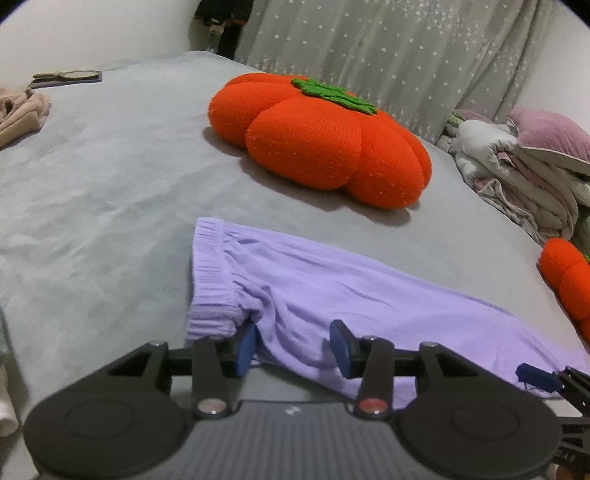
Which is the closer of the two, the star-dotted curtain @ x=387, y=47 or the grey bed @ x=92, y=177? The grey bed is in front.
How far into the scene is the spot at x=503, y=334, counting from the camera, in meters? 0.249 meters.
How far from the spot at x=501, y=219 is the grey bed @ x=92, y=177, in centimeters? approx 93.9 centimeters
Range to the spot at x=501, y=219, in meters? Somewhere near 0.649 meters.
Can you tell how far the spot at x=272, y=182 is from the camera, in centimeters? The depth is 31.4 centimeters.
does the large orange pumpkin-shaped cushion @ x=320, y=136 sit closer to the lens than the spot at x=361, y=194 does yes
